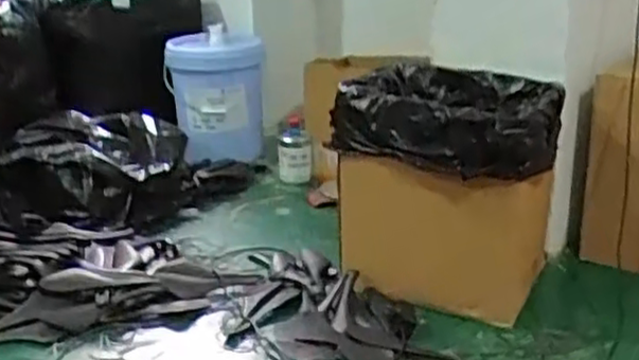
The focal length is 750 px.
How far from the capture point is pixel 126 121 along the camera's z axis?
1.811m

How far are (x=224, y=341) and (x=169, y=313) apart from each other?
0.135m

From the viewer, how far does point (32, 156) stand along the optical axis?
5.774 ft

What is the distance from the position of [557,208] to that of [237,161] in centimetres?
98.4

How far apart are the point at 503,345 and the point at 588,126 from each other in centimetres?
56.2

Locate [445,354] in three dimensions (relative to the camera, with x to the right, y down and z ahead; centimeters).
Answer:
(22.7, 31.3, 133.7)

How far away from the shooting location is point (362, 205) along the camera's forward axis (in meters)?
1.435

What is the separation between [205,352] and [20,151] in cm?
73.7

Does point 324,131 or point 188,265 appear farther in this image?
point 324,131

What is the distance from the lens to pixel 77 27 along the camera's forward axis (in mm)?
1917

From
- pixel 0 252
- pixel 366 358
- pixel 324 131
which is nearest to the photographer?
pixel 366 358

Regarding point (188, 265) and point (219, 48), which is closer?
point (188, 265)

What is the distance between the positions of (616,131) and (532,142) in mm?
288

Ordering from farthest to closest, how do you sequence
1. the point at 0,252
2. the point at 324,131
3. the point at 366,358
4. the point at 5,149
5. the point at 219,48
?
1. the point at 324,131
2. the point at 219,48
3. the point at 5,149
4. the point at 0,252
5. the point at 366,358

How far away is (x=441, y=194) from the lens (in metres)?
1.491

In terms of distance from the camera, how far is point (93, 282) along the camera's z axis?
56.22 inches

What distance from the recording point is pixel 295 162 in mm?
2088

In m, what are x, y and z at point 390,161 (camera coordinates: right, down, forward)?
(0.129, -0.034, 1.359)

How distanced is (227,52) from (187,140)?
0.847 ft

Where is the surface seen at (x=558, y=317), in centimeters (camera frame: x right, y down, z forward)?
(46.3, 26.5, 143.9)

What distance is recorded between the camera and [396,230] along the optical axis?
4.945 feet

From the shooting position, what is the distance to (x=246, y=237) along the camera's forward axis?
175.7cm
